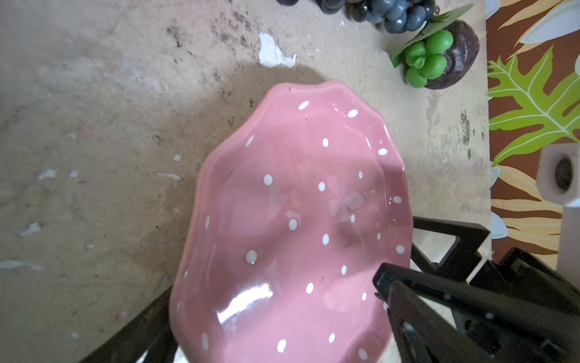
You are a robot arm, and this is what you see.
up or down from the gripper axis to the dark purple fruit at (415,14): Up.
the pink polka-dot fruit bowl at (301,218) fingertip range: 0.045 metres.
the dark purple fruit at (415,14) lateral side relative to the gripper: Right.
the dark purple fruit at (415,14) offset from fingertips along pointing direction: 0.163 metres.
